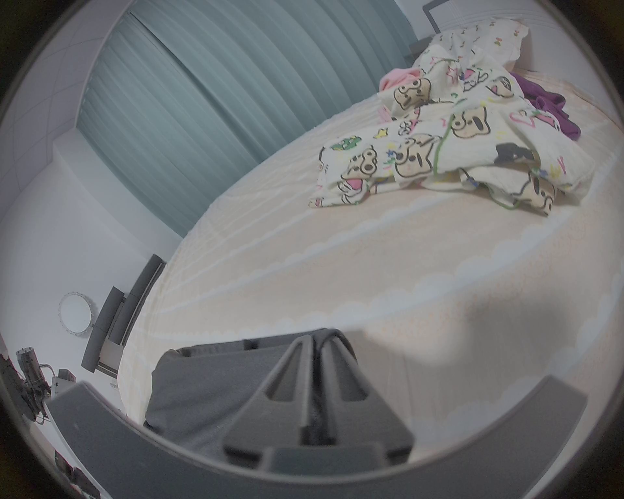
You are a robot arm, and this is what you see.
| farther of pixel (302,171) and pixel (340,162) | Pixel (302,171). |
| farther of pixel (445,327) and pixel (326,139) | Pixel (326,139). |
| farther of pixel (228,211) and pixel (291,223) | Pixel (228,211). |
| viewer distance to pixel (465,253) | 8.8cm. |
